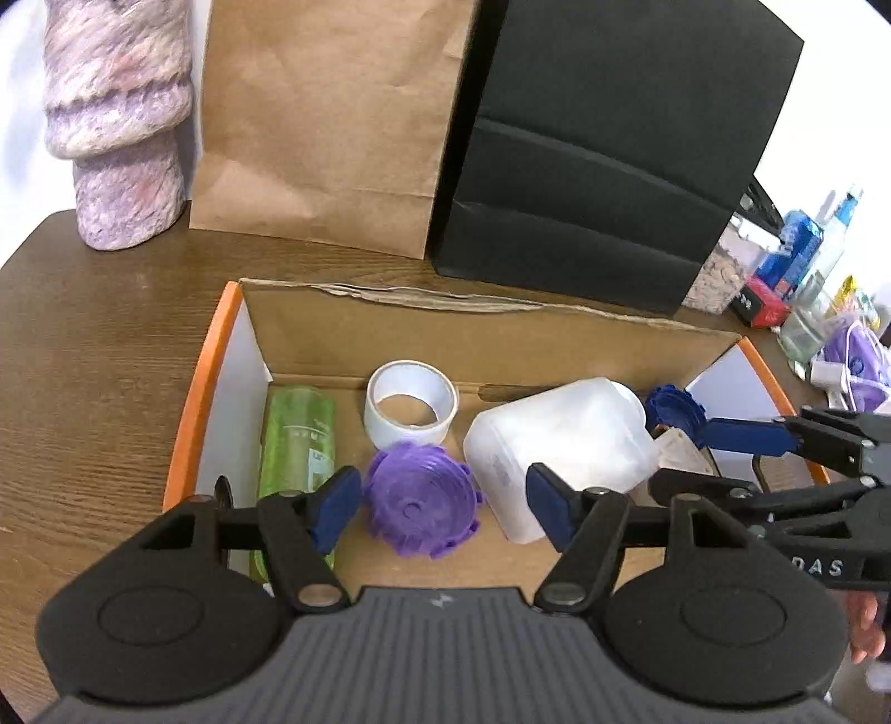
To fit around the white tape roll near [419, 380], the fingers should spread 4.6 centimeters.
The Euclidean distance from the white tape roll near [419, 380] to the purple lid near [422, 499] measures 6.7 centimeters.
